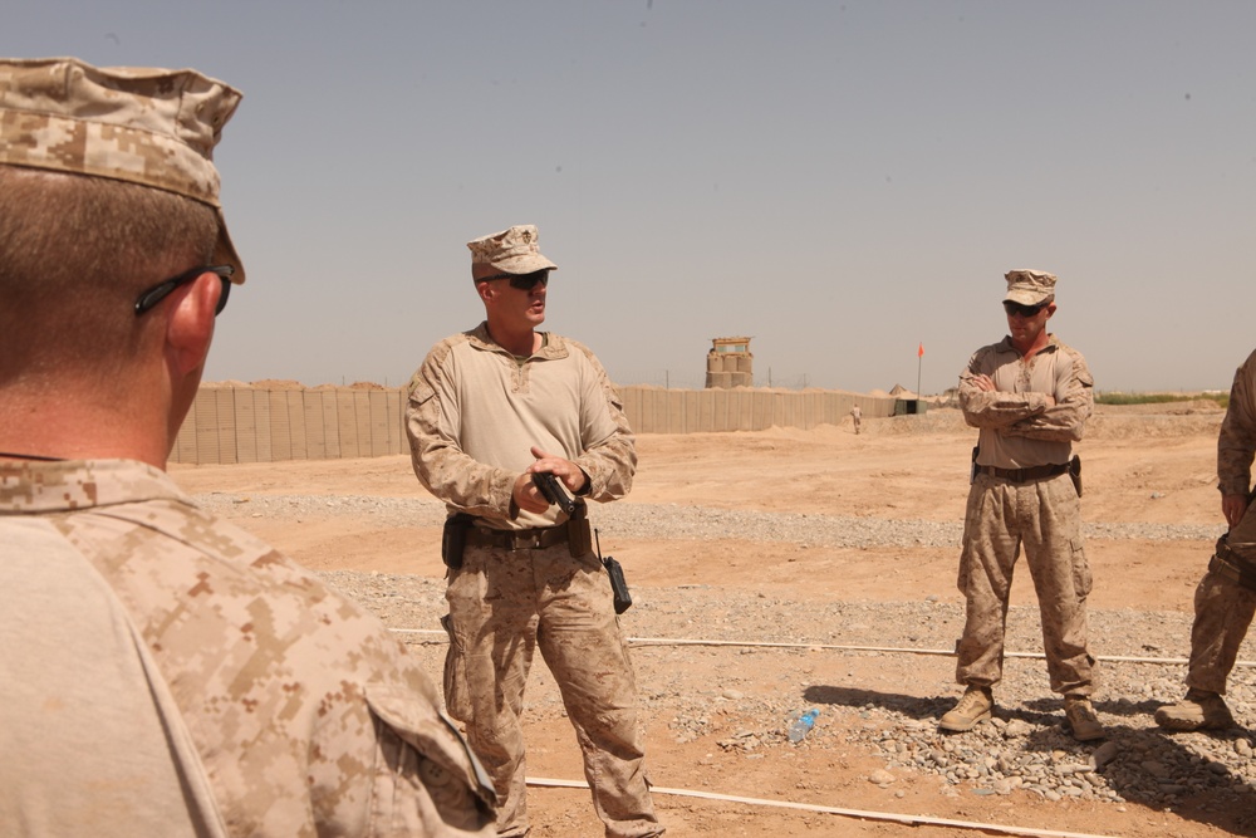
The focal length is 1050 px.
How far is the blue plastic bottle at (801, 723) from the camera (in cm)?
540.2
